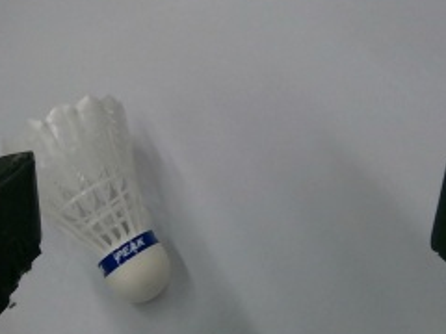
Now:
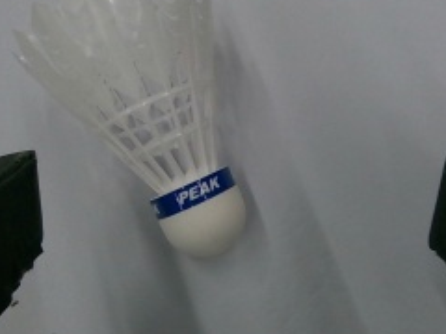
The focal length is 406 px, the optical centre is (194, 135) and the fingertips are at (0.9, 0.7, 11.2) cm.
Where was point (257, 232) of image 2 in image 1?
[185, 280]
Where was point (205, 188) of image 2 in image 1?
[133, 246]
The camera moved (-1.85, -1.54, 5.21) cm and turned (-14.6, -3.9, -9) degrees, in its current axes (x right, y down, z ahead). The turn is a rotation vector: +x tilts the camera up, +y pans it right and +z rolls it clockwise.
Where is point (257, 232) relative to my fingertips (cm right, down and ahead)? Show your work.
In image 1: (185, 280)
Lens distortion: small
Corrected for the turn = (185, 280) rotated by (14.6, 3.9, 9) degrees = (199, 170)
Disparity in y = 170 - 232 = -62 px
Pixels from centre = 170 - 135 = 35 px
Depth = (focal length * move down - pixels from centre * move ahead) / disparity = (406 * (-1.54) - 35 * 5.21) / (-62) = (-625.24 - 182.35) / (-62) = -807.59 / (-62) = 13.0 cm
Right of the camera = (x - centre x) * depth / focal length = (257 - 194) * 13.0 / 406 = 2.0 cm
Down from the camera = (y - centre y) * depth / focal length = (232 - 135) * 13.0 / 406 = 3.1 cm
From the fingertips = (right, down, depth) - fingertips = (2.0, 3.1, 13.0) - (0.9, 0.7, 11.2) = (1.1, 2.4, 1.8) cm
Between the fingers? no
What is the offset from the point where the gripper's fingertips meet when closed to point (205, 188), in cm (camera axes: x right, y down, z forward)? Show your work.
In image 1: (133, 246)
Lens distortion: small
Corrected for the turn = (133, 246) rotated by (14.6, 3.9, 9) degrees = (155, 132)
Disparity in y = 132 - 188 = -56 px
Pixels from centre = 132 - 135 = -3 px
Depth = (focal length * move down - pixels from centre * move ahead) / disparity = (406 * (-1.54) - (-3) * 5.21) / (-56) = (-625.24 - (-15.63)) / (-56) = -609.61 / (-56) = 10.9 cm
Right of the camera = (x - centre x) * depth / focal length = (205 - 194) * 10.9 / 406 = 0.3 cm
Down from the camera = (y - centre y) * depth / focal length = (188 - 135) * 10.9 / 406 = 1.4 cm
From the fingertips = (right, down, depth) - fingertips = (0.3, 1.4, 10.9) - (0.9, 0.7, 11.2) = (-0.6, 0.7, -0.3) cm
Between the fingers? yes
